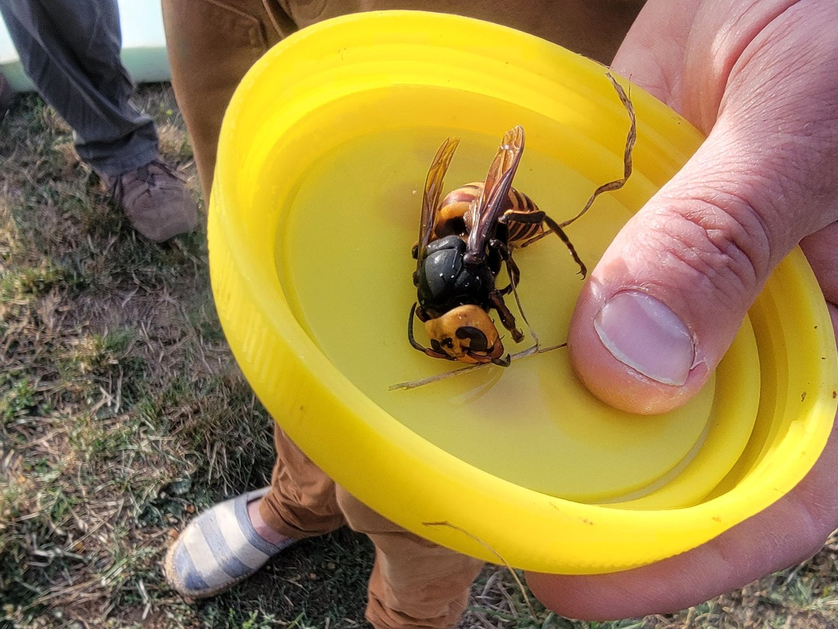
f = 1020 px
the gray sneaker at pixel (155, 201) to the surface at (315, 297) dist (inches)	27.8
the striped sneaker at pixel (219, 549) to the surface at (88, 296) dist (inches)	16.2
the surface at (55, 407) to the surface at (781, 346) dist (inches)	33.0
the surface at (315, 297)/the gray sneaker at pixel (155, 201) closer to camera	surface at (315, 297)
